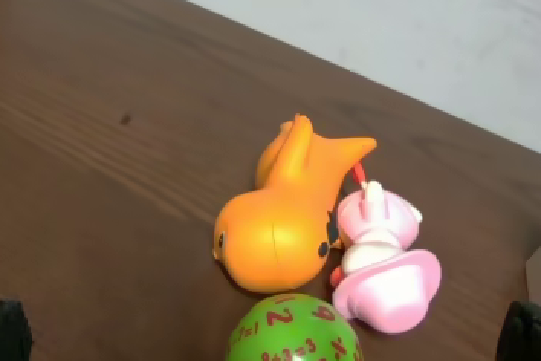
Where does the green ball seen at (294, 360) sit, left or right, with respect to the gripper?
right
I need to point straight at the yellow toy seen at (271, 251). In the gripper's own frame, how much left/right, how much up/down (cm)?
0.8 cm to the right and 9.8 cm down
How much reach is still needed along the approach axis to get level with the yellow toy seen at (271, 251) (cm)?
15.2 cm
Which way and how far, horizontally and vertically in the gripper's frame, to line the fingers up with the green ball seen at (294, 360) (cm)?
1.7 cm to the right and 10.2 cm down
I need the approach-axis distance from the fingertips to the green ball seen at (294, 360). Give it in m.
0.082 m
